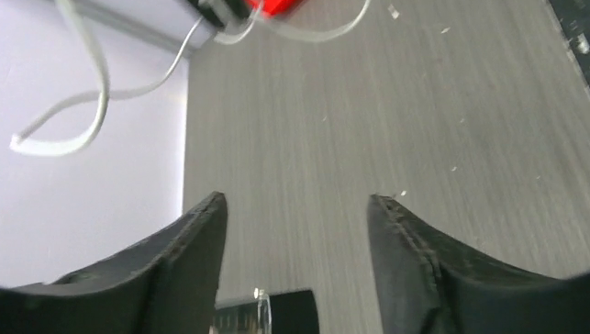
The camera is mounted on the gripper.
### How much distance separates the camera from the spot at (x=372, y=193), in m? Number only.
0.461

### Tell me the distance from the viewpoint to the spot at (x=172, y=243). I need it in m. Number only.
0.095

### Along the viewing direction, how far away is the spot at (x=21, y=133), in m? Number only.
0.710

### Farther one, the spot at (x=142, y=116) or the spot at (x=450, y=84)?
spot at (x=142, y=116)

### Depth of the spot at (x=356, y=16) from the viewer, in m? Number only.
0.545

